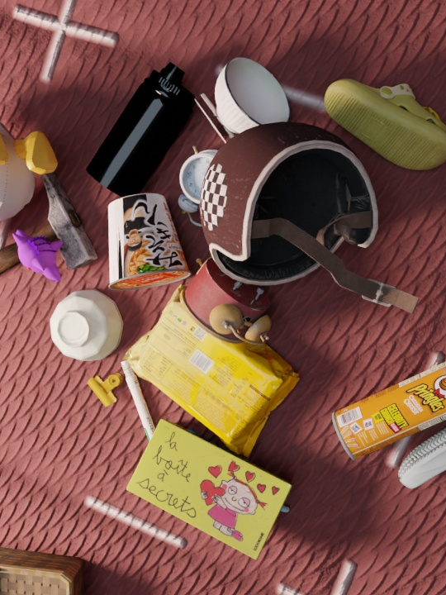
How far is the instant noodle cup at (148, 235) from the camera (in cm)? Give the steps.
Opposite edges: (148, 193), (148, 287)
True size across the line of sight ≈ 14.0 cm
Size in pixels = 287 − 193 = 94 px
Focal length ≈ 760 px
Distance = focal length × true size / size in pixels = 760 × 14.0 / 94 = 113.2 cm
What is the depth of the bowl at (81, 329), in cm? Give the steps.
Opposite edges: (49, 325), (123, 325)
True size across the line of sight ≈ 11.6 cm
Size in pixels = 123 − 49 = 74 px
Distance = focal length × true size / size in pixels = 760 × 11.6 / 74 = 119.1 cm
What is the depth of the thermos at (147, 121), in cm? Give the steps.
Opposite edges: (183, 72), (107, 189)
True size across the line of sight ≈ 20.6 cm
Size in pixels = √((183 − 107)² + (189 − 72)²) = 140 px
Distance = focal length × true size / size in pixels = 760 × 20.6 / 140 = 111.8 cm
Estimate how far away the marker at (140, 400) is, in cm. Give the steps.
Opposite edges: (124, 359), (151, 437)
True size across the line of sight ≈ 13.0 cm
Size in pixels = √((151 − 124)² + (437 − 359)²) = 83 px
Distance = focal length × true size / size in pixels = 760 × 13.0 / 83 = 119.0 cm
